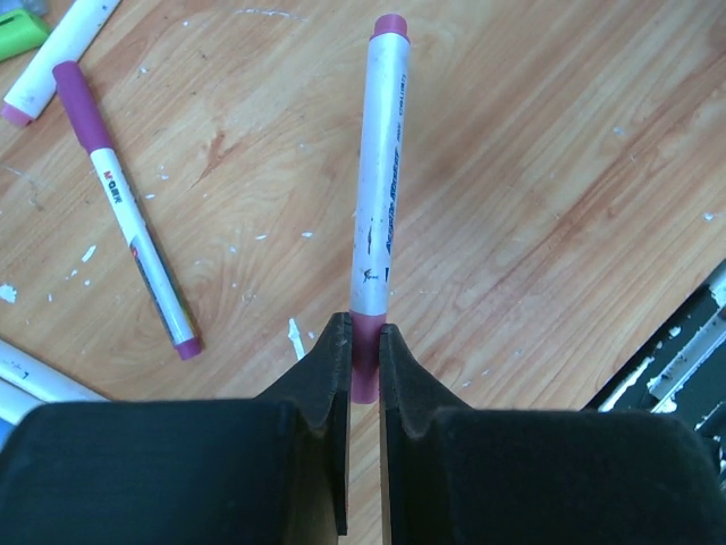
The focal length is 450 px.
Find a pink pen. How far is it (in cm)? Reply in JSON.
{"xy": [74, 91], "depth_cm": 19.3}
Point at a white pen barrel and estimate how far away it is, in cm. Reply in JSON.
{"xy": [20, 369], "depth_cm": 19.0}
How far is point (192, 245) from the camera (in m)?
0.202
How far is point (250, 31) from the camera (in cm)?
20.6
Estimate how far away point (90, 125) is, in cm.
19.3
